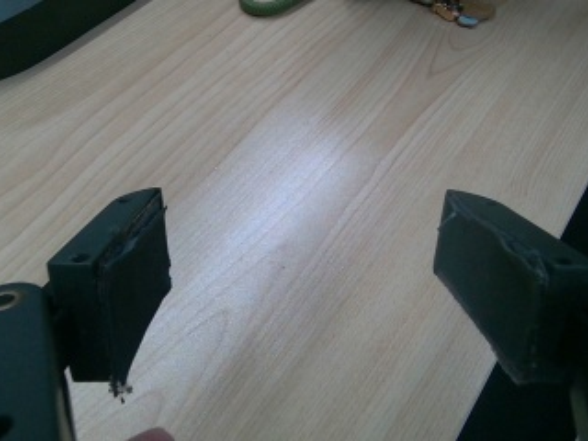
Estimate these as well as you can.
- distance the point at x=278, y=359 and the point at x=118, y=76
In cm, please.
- roughly 18.1 cm
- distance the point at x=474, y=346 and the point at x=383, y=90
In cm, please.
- roughly 14.4 cm
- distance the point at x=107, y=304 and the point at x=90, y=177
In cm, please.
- roughly 14.5 cm
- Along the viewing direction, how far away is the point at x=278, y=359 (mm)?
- Close to 163 mm.
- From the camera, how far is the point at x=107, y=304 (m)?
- The point at x=107, y=304 sits about 0.073 m away.
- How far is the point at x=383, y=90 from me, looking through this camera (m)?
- Looks like 0.231 m.
